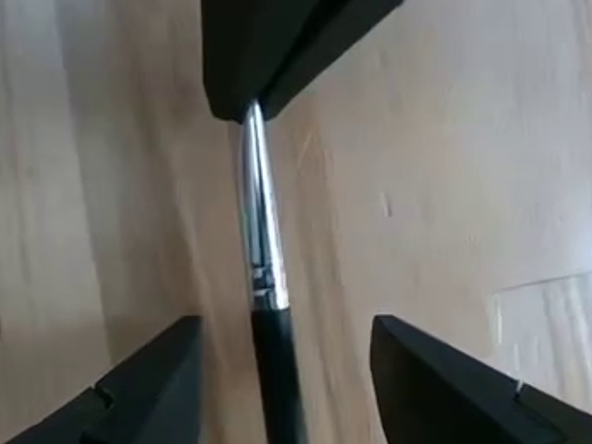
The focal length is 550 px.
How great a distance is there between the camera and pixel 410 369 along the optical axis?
0.089m

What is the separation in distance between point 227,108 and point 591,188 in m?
0.101

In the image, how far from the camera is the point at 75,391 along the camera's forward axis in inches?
4.05

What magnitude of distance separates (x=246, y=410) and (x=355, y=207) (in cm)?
5.1

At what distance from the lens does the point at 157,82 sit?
0.116m

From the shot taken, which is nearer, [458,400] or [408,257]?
[458,400]

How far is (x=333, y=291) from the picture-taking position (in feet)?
0.404

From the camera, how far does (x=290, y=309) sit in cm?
11.9

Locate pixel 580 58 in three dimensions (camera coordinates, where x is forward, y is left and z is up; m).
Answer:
(0.155, -0.075, 0.043)

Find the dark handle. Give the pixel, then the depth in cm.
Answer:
(275, 429), 10.6 cm

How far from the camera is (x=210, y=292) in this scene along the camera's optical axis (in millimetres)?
114

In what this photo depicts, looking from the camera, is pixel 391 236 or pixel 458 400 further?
pixel 391 236

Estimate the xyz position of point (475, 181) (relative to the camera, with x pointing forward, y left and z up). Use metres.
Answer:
(0.139, -0.043, 0.010)

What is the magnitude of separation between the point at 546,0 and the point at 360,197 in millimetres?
78

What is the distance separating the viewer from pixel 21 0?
0.357ft

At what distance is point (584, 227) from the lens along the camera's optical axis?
0.148 meters
